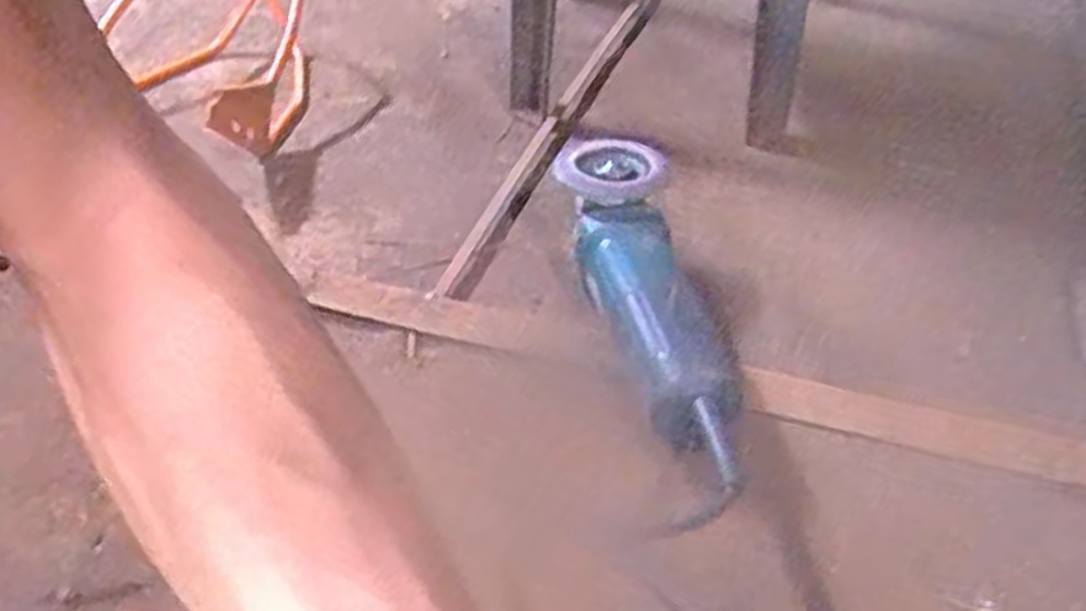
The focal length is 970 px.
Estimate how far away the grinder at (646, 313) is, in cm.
64.9
